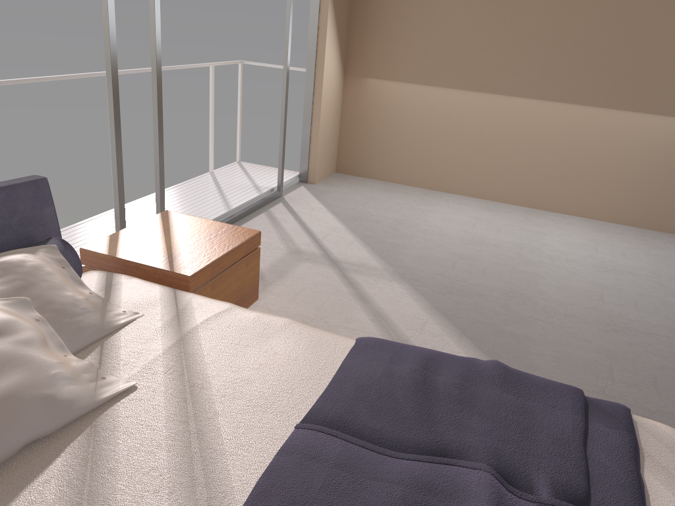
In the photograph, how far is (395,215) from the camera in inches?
203

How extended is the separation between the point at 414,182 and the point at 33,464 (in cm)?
508

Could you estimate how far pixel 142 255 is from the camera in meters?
2.53

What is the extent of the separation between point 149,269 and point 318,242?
2054 millimetres

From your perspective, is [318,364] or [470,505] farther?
[318,364]

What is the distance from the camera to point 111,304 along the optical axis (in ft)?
6.74

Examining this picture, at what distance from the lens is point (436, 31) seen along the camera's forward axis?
5.50 meters

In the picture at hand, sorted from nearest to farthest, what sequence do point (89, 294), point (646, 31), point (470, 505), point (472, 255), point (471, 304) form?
point (470, 505)
point (89, 294)
point (471, 304)
point (472, 255)
point (646, 31)

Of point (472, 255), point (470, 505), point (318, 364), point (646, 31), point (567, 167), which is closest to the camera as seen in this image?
point (470, 505)

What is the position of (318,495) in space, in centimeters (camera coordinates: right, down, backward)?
(-4, 55, -133)

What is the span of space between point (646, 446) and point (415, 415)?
657mm

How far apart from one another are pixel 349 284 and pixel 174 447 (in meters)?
2.35

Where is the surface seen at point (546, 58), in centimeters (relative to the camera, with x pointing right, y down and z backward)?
(187, -174, -525)

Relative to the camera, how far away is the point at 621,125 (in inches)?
205

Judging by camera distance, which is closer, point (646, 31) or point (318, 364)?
point (318, 364)

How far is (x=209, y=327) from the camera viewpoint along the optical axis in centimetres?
201

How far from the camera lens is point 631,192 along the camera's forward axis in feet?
17.6

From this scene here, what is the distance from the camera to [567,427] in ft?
5.35

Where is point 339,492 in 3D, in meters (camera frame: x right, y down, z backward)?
(0.00, 0.55, -1.34)

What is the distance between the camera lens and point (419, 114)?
19.1 ft

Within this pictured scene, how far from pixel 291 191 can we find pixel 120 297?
11.5ft

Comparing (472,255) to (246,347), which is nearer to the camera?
(246,347)

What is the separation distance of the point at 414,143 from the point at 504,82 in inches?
40.4
